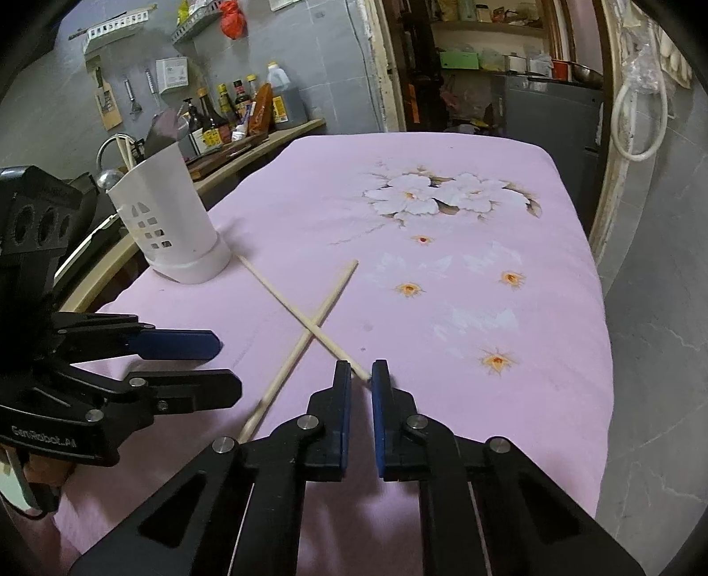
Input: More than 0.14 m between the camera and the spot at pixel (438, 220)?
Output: yep
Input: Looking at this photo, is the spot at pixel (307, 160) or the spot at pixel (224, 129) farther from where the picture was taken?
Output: the spot at pixel (224, 129)
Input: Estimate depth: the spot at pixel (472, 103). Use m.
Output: approximately 1.419 m
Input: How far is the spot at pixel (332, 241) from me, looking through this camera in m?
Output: approximately 0.228 m
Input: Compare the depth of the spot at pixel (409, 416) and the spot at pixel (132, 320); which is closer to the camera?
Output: the spot at pixel (409, 416)
